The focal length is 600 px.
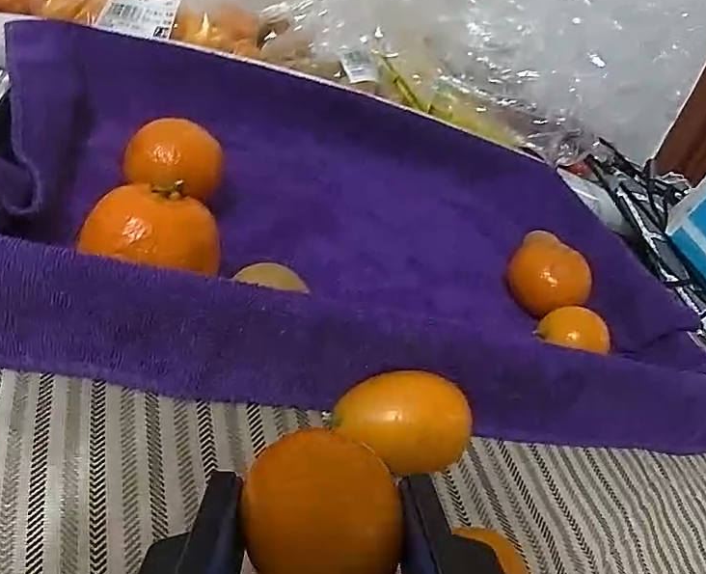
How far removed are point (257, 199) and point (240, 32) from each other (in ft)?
0.615

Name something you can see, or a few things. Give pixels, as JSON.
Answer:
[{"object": "pale fruit", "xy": [269, 278]}]

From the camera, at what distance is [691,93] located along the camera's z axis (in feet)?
2.126

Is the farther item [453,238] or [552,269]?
[453,238]

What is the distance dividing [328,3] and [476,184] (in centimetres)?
17.6

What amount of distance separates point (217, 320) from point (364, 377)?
4.9 cm

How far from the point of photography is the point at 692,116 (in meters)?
0.653

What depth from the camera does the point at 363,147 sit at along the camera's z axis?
34.8 cm

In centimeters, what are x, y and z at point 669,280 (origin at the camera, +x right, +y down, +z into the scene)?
(24.5, -0.9, 41.4)

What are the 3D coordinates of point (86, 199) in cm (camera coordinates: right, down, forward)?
(-10.4, -3.6, 21.6)

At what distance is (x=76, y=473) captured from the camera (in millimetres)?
135

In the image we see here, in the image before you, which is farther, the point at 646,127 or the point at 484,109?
the point at 646,127

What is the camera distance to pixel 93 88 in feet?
0.902

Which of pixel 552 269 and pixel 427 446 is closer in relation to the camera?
pixel 427 446

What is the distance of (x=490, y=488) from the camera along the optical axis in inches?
7.52

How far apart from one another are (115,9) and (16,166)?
0.728 feet

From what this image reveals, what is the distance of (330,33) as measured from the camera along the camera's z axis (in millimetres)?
395

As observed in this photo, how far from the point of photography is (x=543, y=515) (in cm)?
18.9
